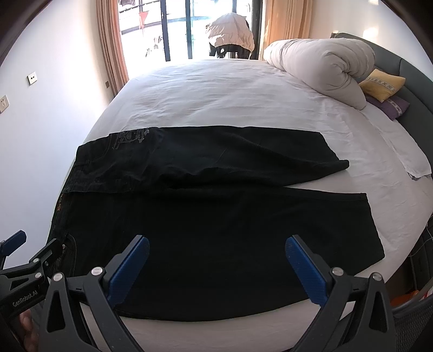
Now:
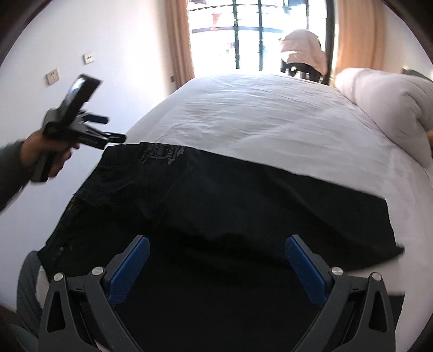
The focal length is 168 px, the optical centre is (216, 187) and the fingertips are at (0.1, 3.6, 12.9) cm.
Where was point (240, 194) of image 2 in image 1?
[203, 148]
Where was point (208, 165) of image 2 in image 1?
[172, 135]
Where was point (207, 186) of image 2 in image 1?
[177, 148]
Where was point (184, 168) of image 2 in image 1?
[155, 142]
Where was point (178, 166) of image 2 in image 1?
[149, 142]
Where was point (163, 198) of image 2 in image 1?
[146, 165]
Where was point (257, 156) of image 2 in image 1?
[207, 122]
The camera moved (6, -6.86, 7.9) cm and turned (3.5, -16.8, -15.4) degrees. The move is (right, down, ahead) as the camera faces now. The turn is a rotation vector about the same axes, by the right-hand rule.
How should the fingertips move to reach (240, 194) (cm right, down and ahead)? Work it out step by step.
Same point in image 1: (203, 148)
Lens distortion: small
With the camera's turn undone = (203, 148) rotated by (-3.5, 16.8, 15.4) degrees = (262, 162)
Parallax in y = 162 - 194 = -32 px
Pixels from centre = 162 - 187 = -25 px
Depth = (focal length * move down - pixels from centre * move ahead) / parallax = (168 * (-6.86) - (-25) * 7.9) / (-32) = (-1152.48 - (-197.5)) / (-32) = -954.98 / (-32) = 29.8 cm
Right of the camera = (x - centre x) * depth / focal length = (240 - 216) * 29.8 / 168 = 4.3 cm
Down from the camera = (y - centre y) * depth / focal length = (194 - 187) * 29.8 / 168 = 1.2 cm
Offset = (right, down, depth) - fingertips = (4.3, 1.2, 29.8) - (0.1, 3.6, 12.9) = (4.2, -2.4, 16.9) cm
Between the fingers? no
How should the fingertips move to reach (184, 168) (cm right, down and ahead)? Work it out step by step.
Same point in image 1: (155, 142)
Lens distortion: too large to triangulate
Depth by eye ~ 33.3 cm
Right of the camera ~ -6.5 cm
Down from the camera ~ -3.8 cm
Offset = (right, down, depth) - fingertips = (-6.5, -3.8, 33.3) - (0.1, 3.6, 12.9) = (-6.6, -7.4, 20.4) cm
Between the fingers? no
